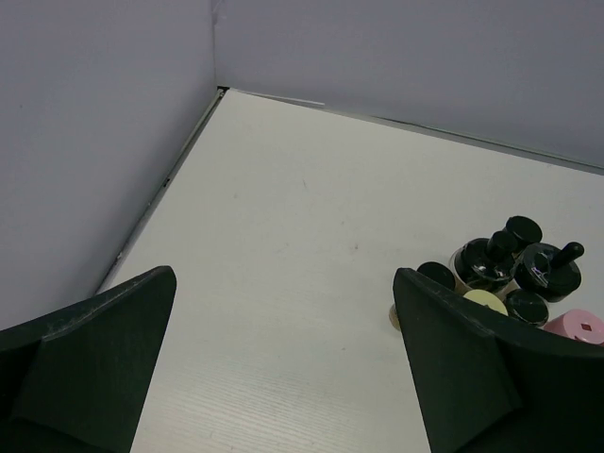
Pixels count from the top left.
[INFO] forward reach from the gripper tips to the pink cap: 7.3 centimetres
